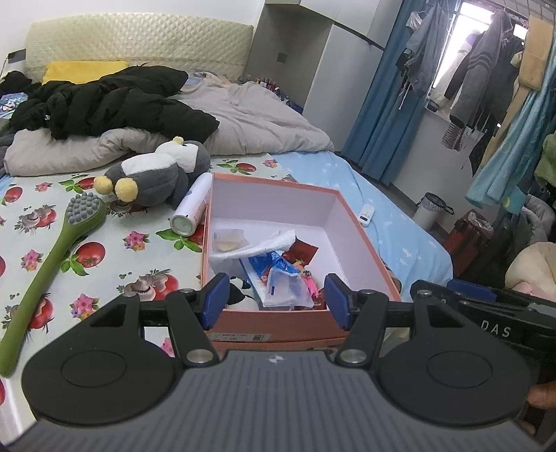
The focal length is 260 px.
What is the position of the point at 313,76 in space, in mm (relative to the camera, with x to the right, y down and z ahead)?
(301, -1182, 1916)

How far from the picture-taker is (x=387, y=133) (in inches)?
88.21

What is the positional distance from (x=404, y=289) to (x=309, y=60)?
2.012 meters

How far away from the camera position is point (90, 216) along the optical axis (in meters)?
0.454

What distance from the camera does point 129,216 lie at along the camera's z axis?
1.782ft

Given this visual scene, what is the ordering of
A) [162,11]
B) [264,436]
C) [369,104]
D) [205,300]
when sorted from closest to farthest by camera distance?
1. [264,436]
2. [205,300]
3. [162,11]
4. [369,104]

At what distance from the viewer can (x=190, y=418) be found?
1.48 inches

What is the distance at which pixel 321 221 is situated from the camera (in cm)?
68.4

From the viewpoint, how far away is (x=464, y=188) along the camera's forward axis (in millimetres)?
1865

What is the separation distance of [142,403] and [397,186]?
2773 mm

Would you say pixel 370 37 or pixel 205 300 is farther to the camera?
pixel 370 37

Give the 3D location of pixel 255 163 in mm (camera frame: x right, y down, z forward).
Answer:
(-77, -199, 910)

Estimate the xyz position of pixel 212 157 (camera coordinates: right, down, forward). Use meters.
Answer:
(-0.227, -0.215, 0.868)

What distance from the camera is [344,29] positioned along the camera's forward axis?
1.672 m

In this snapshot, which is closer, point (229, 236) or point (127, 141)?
point (229, 236)

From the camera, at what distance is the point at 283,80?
7.219 feet

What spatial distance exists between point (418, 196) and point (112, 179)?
2508 millimetres

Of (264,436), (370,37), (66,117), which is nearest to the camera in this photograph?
(264,436)

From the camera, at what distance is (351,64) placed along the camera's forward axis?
1.975m

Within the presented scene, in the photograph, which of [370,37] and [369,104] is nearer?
[370,37]

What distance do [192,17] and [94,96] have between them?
4.651 ft

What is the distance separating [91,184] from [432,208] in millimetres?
2314

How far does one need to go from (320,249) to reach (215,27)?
1.954m
